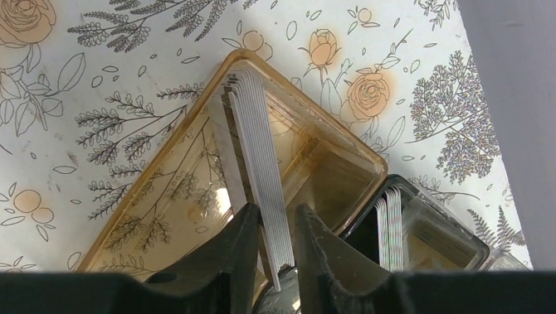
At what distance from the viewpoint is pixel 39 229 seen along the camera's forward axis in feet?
0.593

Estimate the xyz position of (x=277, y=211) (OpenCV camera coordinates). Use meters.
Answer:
(0.000, 0.023, 0.149)

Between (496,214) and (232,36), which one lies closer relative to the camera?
(232,36)

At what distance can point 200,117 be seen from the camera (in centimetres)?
18.9

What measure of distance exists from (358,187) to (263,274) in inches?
2.24

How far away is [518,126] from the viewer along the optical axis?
24.2 centimetres

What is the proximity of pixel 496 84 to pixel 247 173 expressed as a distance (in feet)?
0.606

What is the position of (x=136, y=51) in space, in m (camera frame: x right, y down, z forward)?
(-0.068, -0.050, 0.172)

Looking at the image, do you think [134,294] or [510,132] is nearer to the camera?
[134,294]

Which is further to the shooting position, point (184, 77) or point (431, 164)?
point (431, 164)

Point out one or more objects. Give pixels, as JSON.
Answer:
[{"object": "brownish acrylic box", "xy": [163, 195]}]

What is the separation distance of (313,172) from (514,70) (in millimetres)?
146

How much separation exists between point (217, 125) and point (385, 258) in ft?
0.348

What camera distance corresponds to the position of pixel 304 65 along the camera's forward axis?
0.196m

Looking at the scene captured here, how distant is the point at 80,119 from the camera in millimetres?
173

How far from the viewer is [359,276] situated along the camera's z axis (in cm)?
7.3

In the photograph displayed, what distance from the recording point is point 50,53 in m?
0.163

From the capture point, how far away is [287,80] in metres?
0.194
